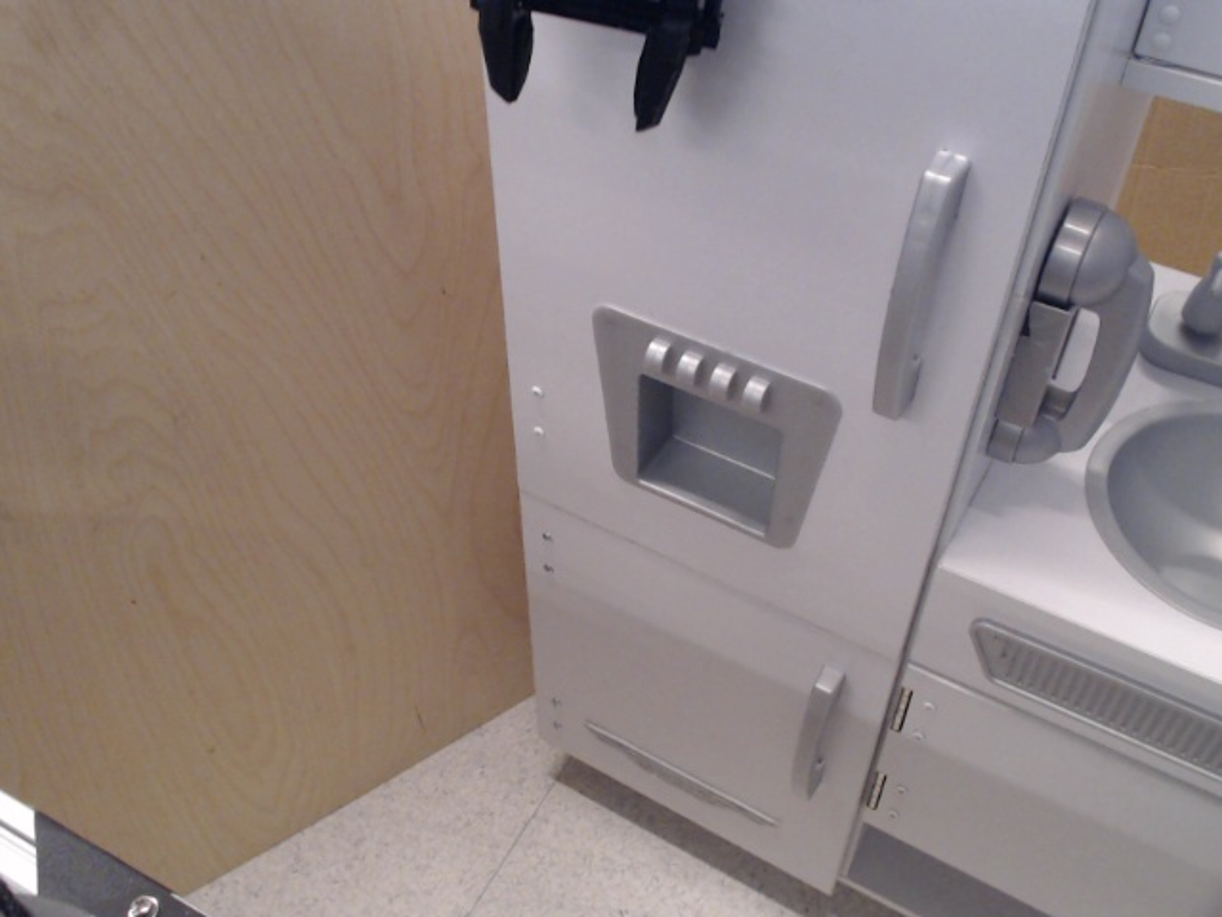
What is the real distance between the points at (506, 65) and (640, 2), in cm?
5.9
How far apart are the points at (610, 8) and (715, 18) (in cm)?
3.9
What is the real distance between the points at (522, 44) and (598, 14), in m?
0.041
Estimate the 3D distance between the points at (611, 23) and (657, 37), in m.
0.022
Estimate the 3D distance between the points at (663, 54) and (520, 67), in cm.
6.9
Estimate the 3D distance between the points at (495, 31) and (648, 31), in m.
0.061
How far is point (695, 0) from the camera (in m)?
0.427
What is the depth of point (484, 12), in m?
0.437
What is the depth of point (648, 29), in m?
0.436
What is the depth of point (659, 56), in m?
0.433
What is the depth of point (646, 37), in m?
0.431
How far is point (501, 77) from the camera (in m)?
0.462
